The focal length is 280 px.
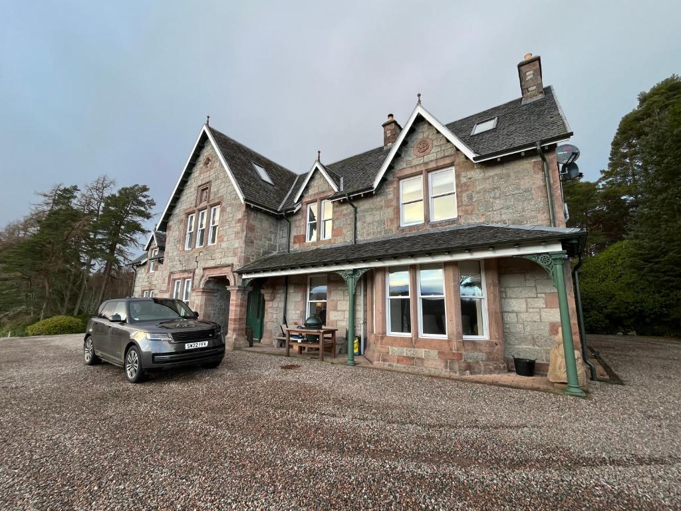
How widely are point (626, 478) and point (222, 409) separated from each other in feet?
17.9

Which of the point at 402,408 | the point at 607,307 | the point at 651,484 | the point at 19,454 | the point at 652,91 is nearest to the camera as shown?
the point at 651,484

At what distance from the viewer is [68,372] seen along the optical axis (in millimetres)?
7441

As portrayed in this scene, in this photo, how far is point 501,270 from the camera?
7988 millimetres

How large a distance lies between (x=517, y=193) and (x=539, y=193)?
53cm

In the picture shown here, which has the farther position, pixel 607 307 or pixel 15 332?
pixel 15 332

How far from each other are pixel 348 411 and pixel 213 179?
13.7 m

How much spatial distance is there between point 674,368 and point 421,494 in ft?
35.2

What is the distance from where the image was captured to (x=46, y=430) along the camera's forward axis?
4078mm

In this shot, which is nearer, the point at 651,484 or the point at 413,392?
the point at 651,484

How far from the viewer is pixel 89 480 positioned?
2893 millimetres

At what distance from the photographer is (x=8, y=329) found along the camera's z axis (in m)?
23.4

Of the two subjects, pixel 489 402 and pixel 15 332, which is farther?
pixel 15 332

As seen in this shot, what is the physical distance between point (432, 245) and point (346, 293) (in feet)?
14.4

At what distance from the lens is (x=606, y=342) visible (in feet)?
45.3

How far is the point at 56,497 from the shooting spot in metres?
2.64

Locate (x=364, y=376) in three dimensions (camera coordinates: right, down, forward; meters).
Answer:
(0.61, 3.12, 7.21)

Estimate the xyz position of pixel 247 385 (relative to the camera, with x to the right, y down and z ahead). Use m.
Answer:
(-2.08, 2.92, 6.31)

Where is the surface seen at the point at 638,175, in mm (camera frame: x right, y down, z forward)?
(19953, -5316, 18797)

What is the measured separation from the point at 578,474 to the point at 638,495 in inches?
17.9

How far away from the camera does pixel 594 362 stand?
8.49 m

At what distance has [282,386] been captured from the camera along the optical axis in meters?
6.28

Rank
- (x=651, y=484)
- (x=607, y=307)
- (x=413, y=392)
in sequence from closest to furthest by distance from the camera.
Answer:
(x=651, y=484), (x=413, y=392), (x=607, y=307)
